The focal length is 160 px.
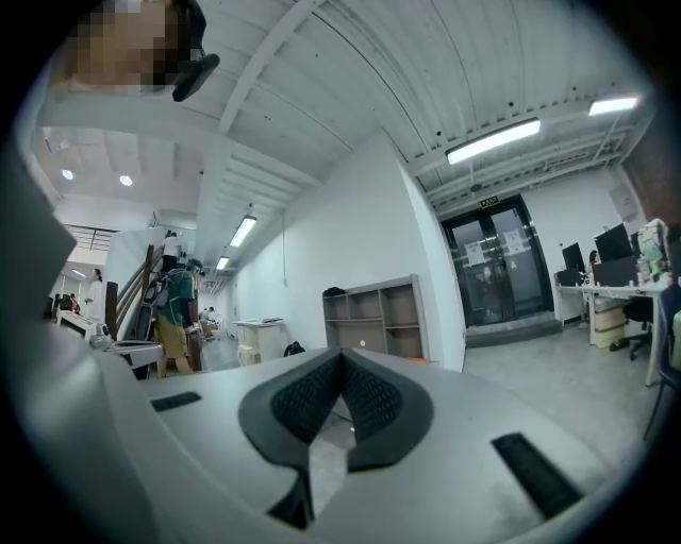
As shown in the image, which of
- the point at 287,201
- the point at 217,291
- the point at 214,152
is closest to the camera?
the point at 214,152

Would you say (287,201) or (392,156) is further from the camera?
(287,201)

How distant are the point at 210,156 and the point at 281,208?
4.836ft

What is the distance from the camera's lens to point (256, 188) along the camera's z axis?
1.998 metres

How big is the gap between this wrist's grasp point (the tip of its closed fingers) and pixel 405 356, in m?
1.211

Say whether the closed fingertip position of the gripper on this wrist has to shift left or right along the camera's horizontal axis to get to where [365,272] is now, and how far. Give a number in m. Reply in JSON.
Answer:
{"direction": "right", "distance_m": 0.209}

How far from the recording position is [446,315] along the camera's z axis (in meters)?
1.122

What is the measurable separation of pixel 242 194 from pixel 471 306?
181.32 inches

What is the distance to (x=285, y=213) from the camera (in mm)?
2521

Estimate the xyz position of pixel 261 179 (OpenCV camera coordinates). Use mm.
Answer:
(-1098, -1209, 1872)

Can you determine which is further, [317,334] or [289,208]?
[289,208]

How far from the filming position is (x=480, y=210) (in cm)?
263.3

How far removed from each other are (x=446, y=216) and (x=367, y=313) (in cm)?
301.0

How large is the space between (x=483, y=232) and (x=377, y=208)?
291.1cm

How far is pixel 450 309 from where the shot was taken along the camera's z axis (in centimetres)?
133.2

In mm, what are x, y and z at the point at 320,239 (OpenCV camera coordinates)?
(-243, -324, 1803)

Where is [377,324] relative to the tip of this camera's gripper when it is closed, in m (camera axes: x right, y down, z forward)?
(0.291, 0.407, 1.123)

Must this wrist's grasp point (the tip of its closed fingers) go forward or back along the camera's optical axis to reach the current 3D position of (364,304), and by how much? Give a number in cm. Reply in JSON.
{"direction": "forward", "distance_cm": 122.4}

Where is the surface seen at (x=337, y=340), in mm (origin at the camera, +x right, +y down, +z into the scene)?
(-41, 714, 1478)

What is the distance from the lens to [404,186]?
3.812 ft

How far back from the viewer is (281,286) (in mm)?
2357

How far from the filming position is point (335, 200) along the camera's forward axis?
1696 millimetres

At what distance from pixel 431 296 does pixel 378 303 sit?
0.418 m

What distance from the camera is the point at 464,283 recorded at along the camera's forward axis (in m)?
2.841

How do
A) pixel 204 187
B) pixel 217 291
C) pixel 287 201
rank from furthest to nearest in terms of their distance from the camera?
1. pixel 217 291
2. pixel 287 201
3. pixel 204 187

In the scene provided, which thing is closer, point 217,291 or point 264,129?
point 264,129

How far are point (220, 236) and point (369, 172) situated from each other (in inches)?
134.45
